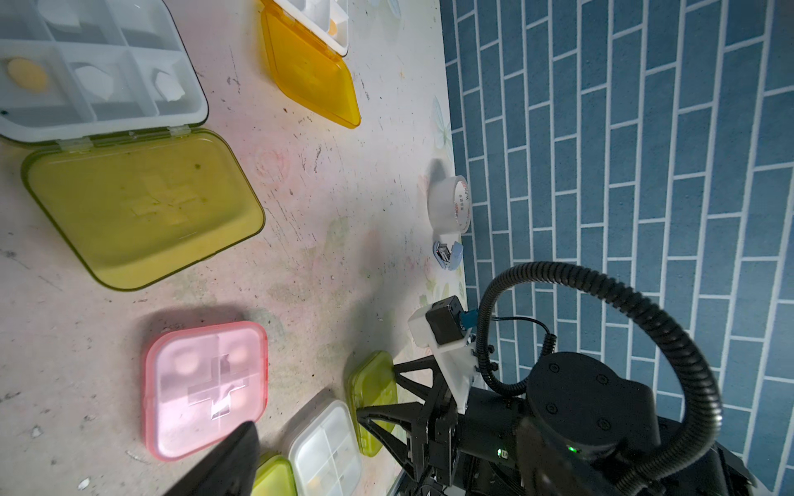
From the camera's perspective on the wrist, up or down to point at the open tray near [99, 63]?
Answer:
up
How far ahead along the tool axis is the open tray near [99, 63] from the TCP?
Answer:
10.1 cm
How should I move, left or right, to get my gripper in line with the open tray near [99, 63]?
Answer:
left
